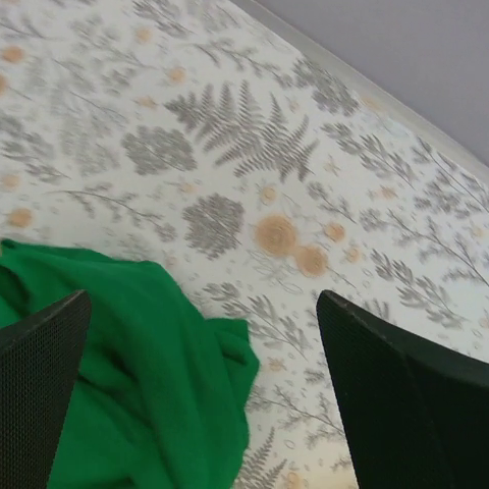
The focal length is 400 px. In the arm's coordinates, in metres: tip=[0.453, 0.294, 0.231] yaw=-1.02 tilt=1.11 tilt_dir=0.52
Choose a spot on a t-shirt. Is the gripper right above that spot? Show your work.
T-shirt: at (136, 398)
Spot straight below the gripper: (189, 324)
Offset right in the image ~ -0.038 m
Offset up in the image ~ -0.054 m
Image right, in the arm's axes = (cos(yaw), sin(yaw)) = (cos(-1.02), sin(-1.02)) = (0.523, -0.852)
Image up, in the arm's axes = (-sin(yaw), cos(yaw)) = (0.852, 0.523)
Move = offset right * image right + offset up * image up = -0.038 * (0.523, -0.852) + (-0.054) * (0.852, 0.523) = (-0.066, 0.004) m
New position = tip + move = (0.453, 0.294) + (-0.066, 0.004) = (0.387, 0.298) m
Distance to move = sqrt((-0.066)**2 + 0.004**2) = 0.066 m
Lined up (within 0.02 m)? 0.066 >= 0.02, so no
